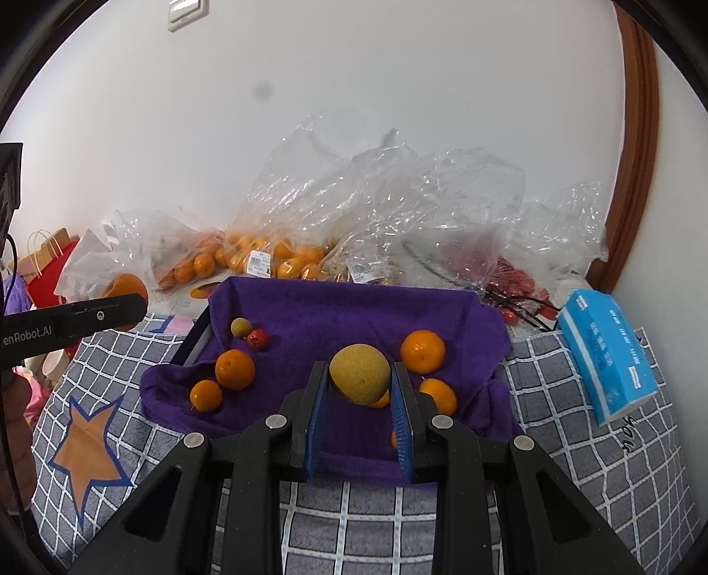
<question>If the yellow-green fruit located at [359, 370] were put where the small red fruit located at [256, 340] is and the small red fruit located at [256, 340] where the yellow-green fruit located at [359, 370] is, would the small red fruit located at [256, 340] be moving away from the camera?</question>
<answer>no</answer>
<question>Would a stick that only spans the distance from the camera to the small red fruit located at [256, 340] be long enough to touch the yellow-green fruit located at [359, 370] from the camera?</question>
<answer>yes</answer>
